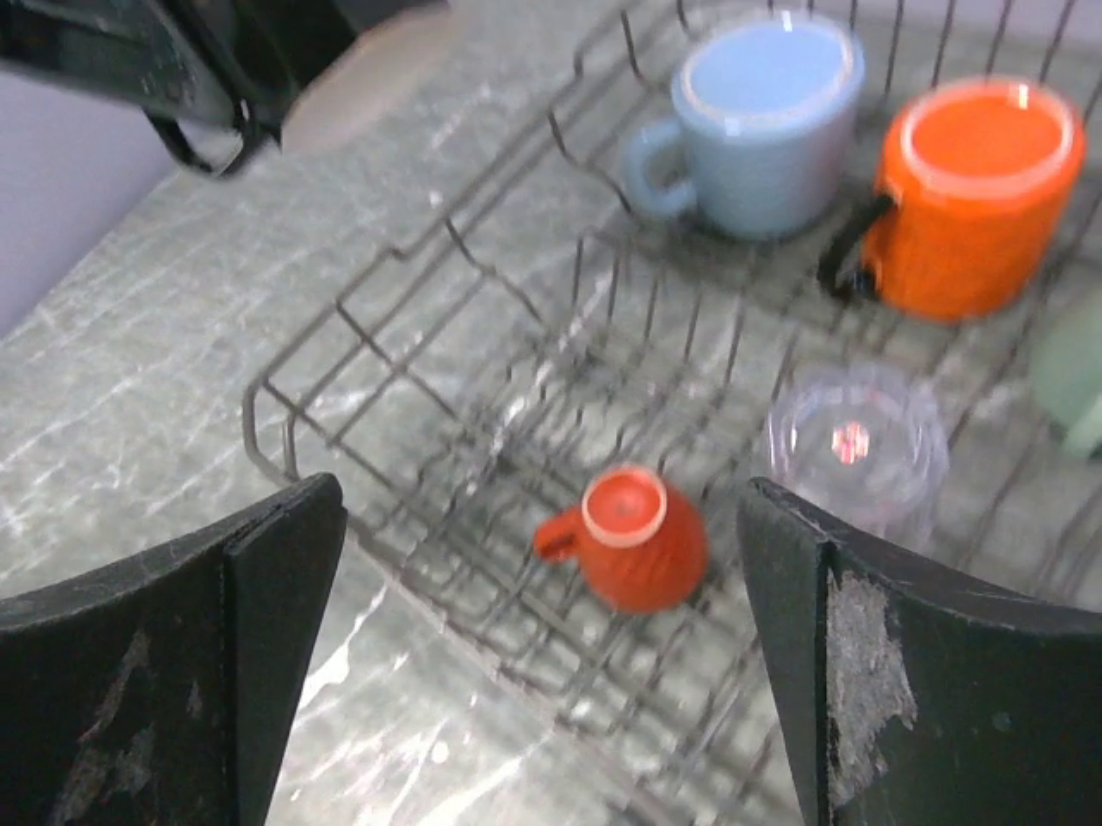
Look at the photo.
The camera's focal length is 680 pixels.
- quick one: does the orange mug at pixel (x=982, y=164) move right or left to get to the light blue mug at pixel (x=767, y=95)?
A: left
B: right
- A
- Is the orange mug at pixel (x=982, y=164) narrow enough to fit in a gripper that opens to 3.7 centimetres?
A: Yes
B: No
- B
